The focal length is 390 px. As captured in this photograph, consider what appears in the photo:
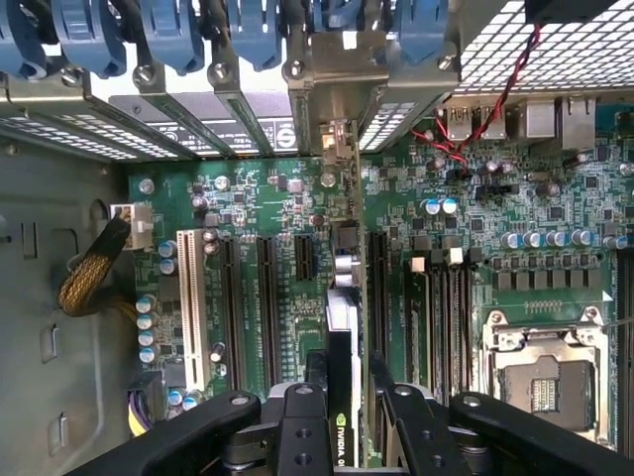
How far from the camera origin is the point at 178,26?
9.1 centimetres

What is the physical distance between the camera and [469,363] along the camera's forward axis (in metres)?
0.22

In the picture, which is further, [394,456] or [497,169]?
[497,169]

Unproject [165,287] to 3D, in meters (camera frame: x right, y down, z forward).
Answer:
(-0.082, 0.024, 0.211)

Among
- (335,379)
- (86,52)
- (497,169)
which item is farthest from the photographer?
(497,169)

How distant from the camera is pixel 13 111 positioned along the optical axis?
11.1cm

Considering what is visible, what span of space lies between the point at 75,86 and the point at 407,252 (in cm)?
16.9

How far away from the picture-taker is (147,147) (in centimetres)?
17.3

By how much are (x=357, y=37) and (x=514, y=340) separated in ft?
0.61

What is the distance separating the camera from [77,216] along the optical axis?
7.06 inches

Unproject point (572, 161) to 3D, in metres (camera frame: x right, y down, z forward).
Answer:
(0.139, -0.044, 0.211)

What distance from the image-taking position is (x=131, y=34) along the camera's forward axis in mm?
101

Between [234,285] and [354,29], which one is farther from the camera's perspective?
[234,285]

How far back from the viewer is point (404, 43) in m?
0.10

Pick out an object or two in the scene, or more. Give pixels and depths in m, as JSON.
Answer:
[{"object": "blue clips", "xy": [168, 30], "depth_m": 0.091}, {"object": "gpu", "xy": [342, 343], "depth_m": 0.137}]

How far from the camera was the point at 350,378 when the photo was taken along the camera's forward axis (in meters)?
0.13

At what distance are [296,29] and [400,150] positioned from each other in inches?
4.87

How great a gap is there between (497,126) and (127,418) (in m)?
0.25
